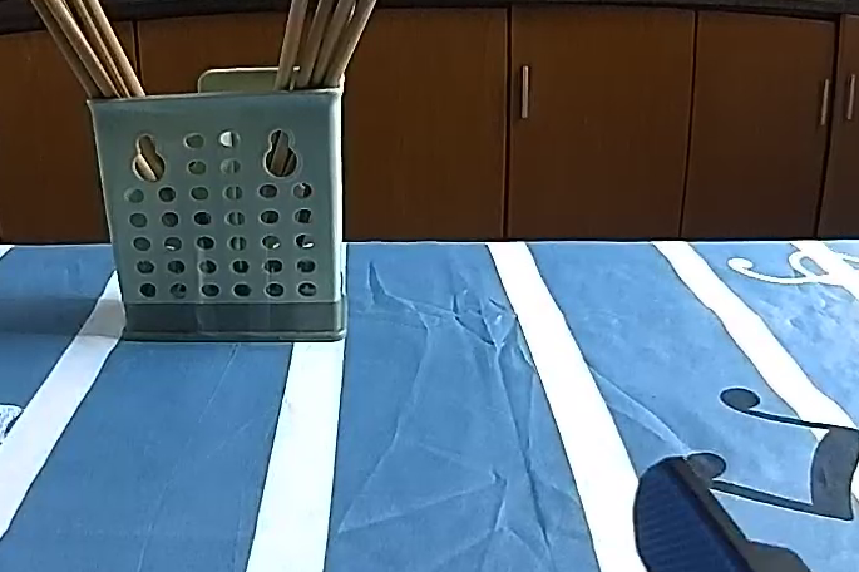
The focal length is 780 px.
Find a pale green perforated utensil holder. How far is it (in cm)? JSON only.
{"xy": [222, 185], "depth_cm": 39.1}
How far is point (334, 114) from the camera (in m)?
0.373
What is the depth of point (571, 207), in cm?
156.3
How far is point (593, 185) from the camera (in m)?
1.542
